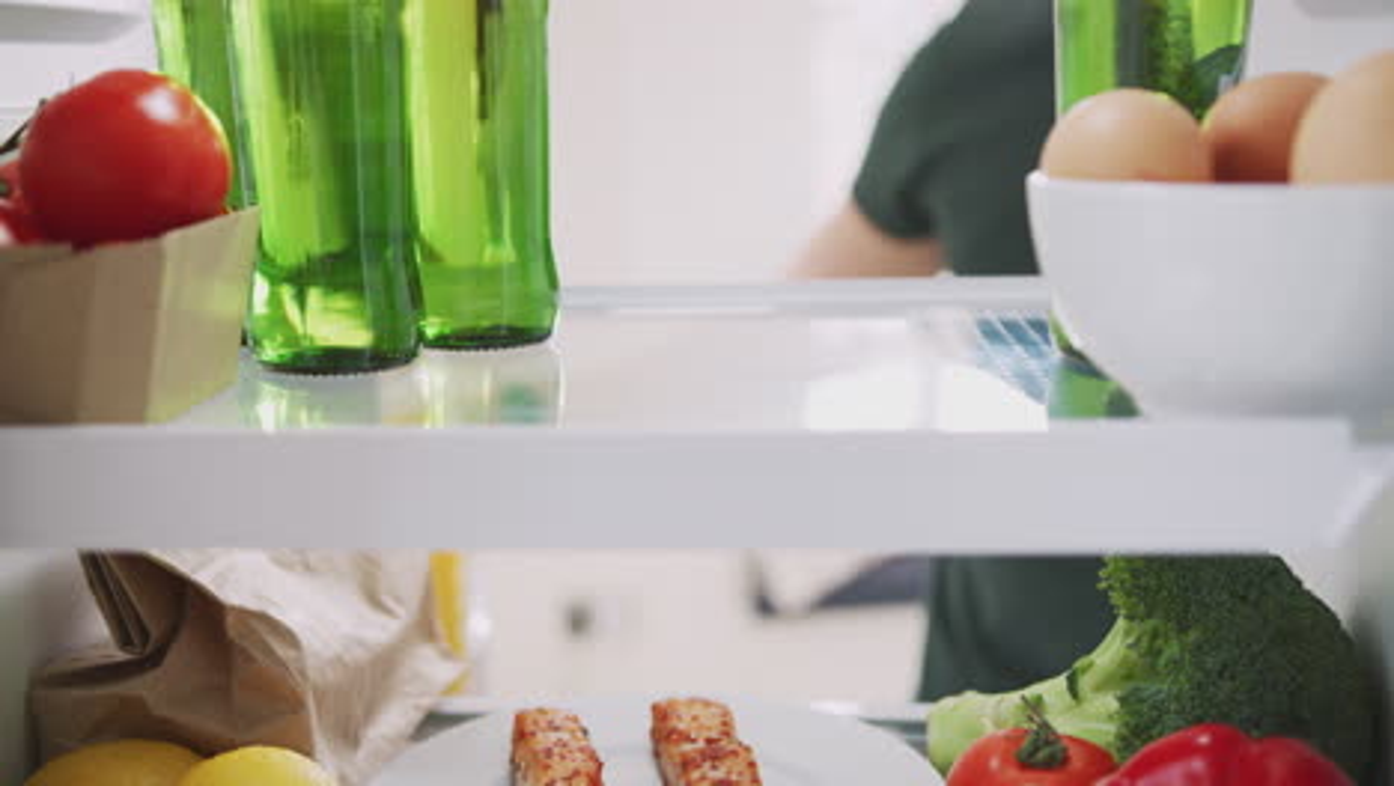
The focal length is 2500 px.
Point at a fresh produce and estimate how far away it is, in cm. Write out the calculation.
Location: (123, 162)
Endpoints: (22, 174), (227, 147)
Size in pixels = √((227 - 22)² + (174 - 147)²) = 207 px
Physical size ≈ 7.0 cm
Distance = focal length · physical size / size in pixels = 2500 · 7.0 / 207 = 84.5 cm
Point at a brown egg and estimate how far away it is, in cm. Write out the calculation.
Location: (1127, 141)
Endpoints: (1046, 141), (1204, 144)
Size in pixels = √((1204 - 1046)² + (144 - 141)²) = 158 px
Physical size ≈ 5.0 cm
Distance = focal length · physical size / size in pixels = 2500 · 5.0 / 158 = 79.1 cm
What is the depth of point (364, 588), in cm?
106.7
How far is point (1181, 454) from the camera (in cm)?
76.1
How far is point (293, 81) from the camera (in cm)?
89.1
